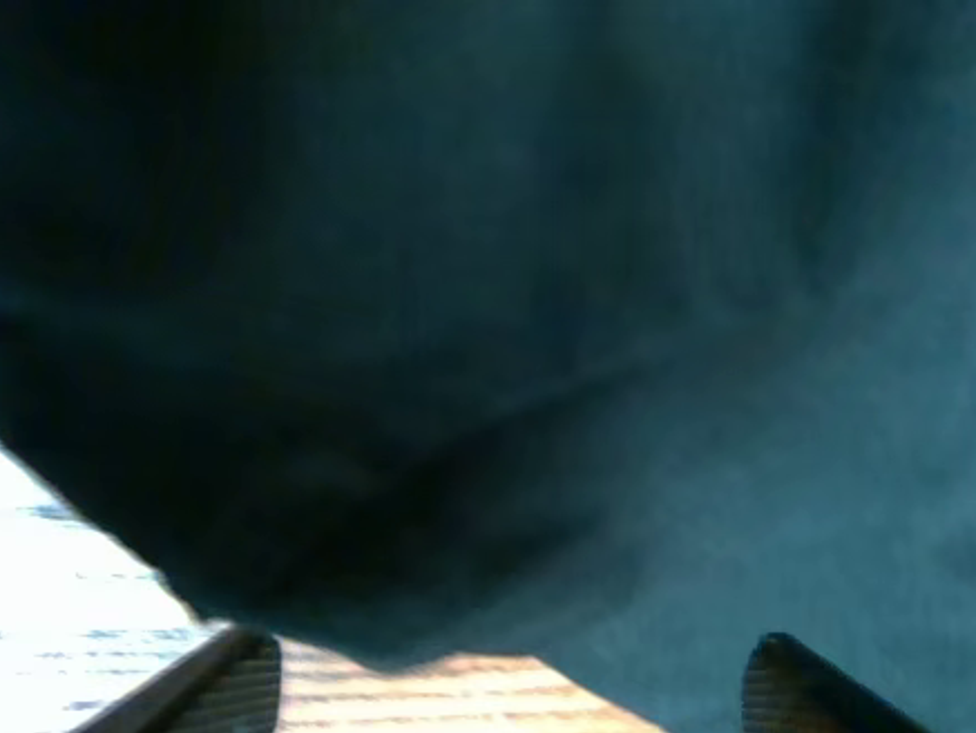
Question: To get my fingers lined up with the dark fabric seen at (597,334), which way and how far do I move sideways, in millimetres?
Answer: Right: 12 mm.

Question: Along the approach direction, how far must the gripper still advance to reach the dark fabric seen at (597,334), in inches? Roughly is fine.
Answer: 1 in.

